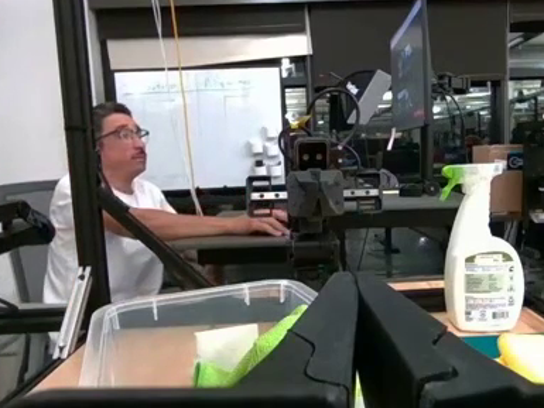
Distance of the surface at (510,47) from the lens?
about 3.32 m
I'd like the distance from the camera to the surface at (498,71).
about 3.23 m
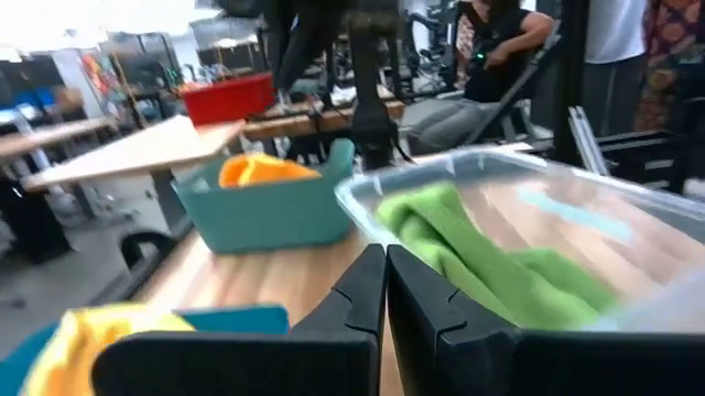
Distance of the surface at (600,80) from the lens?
about 3.25 m
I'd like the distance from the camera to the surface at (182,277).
about 0.53 m
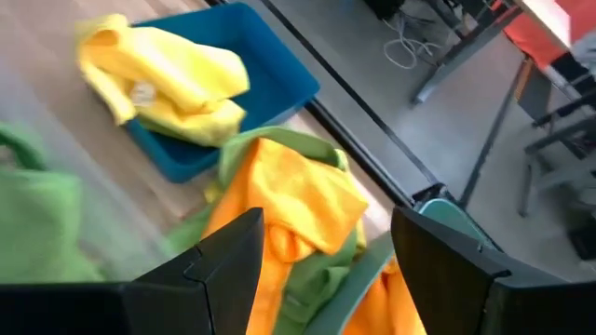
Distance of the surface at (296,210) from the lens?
about 0.34 m
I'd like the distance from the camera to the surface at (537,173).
about 2.85 m
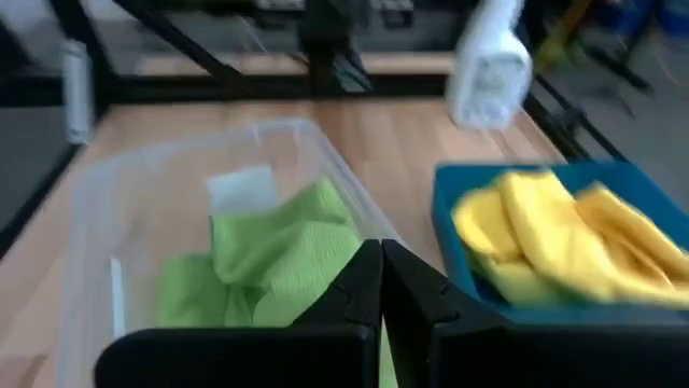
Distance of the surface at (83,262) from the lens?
about 0.37 m
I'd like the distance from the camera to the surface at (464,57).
about 0.54 m
